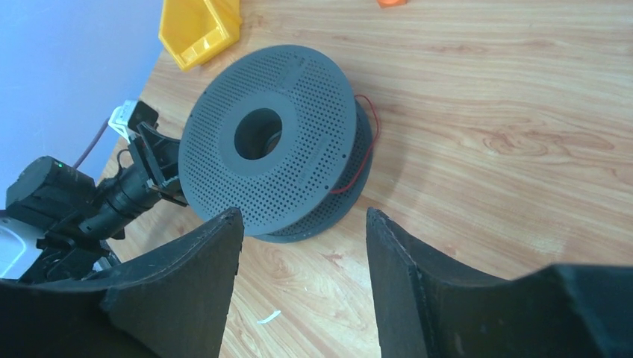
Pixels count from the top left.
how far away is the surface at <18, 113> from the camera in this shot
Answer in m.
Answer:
0.583 meters
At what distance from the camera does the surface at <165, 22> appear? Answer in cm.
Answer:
53.7 centimeters
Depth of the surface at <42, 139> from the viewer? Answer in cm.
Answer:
61.8 centimeters
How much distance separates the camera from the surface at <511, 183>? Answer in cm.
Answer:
25.3 centimeters
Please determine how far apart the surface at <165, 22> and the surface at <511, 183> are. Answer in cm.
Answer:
56.5 centimeters
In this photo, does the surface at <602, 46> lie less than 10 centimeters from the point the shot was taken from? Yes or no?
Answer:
no
